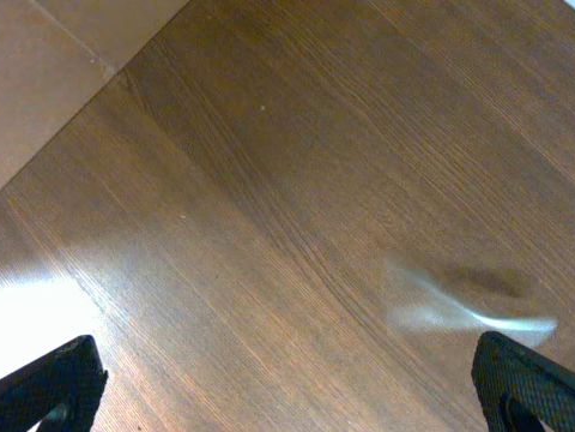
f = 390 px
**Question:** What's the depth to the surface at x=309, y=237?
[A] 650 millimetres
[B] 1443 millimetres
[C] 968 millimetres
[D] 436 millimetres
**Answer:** [D]

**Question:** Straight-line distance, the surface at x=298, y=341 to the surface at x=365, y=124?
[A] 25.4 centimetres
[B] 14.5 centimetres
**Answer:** [A]

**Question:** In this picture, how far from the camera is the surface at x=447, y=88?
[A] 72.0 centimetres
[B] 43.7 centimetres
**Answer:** [B]

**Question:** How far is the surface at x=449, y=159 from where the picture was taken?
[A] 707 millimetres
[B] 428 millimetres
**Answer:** [B]

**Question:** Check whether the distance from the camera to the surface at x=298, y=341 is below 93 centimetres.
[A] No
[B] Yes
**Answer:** [B]

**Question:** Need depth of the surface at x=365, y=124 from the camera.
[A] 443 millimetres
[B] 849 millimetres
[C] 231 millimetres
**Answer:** [A]

